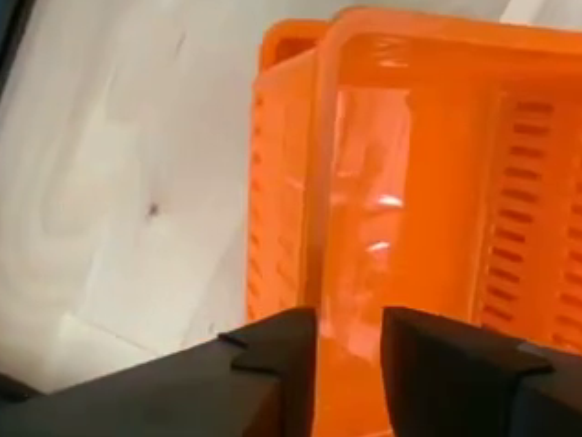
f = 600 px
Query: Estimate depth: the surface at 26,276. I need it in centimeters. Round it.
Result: Somewhere near 23cm.
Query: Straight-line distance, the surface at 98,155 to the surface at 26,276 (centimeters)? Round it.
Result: I'd say 6cm.
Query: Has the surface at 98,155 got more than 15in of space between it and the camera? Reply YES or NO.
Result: NO
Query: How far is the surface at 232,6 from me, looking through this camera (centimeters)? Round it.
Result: The camera is 20cm from the surface at 232,6.
